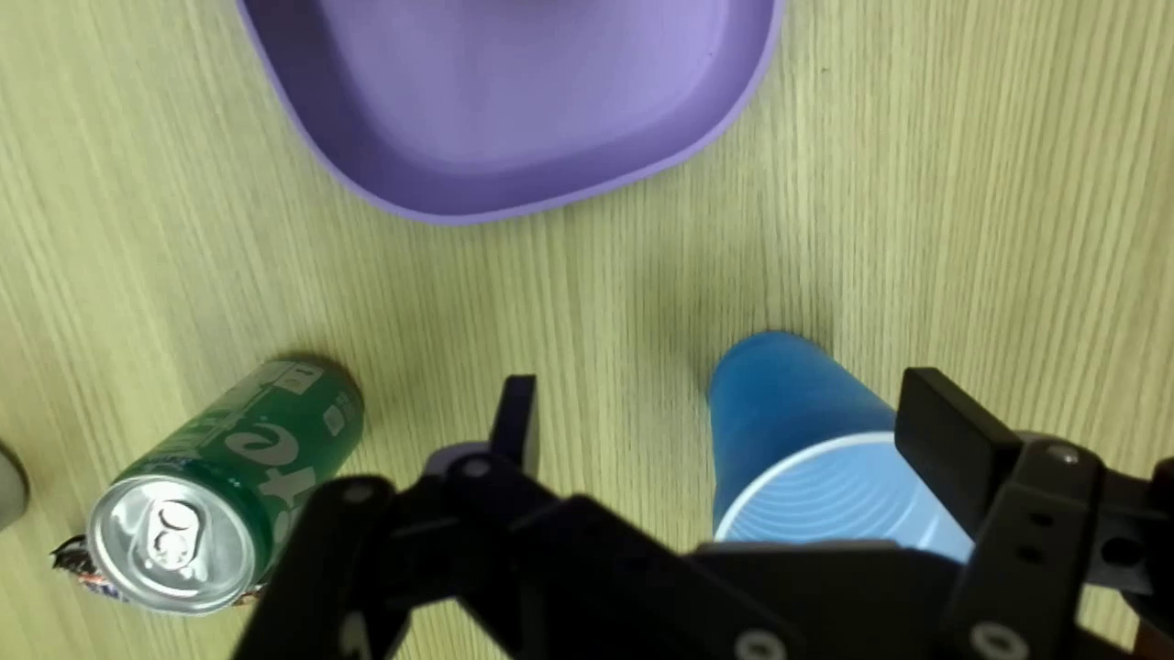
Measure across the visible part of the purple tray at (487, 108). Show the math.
Real size ≈ 16.0 cm
Opposite edges: (290, 112), (738, 112)
Size in the image = 738 − 290 = 448 px
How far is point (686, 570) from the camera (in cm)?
8.4
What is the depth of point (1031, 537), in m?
0.090
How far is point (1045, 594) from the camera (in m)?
0.079
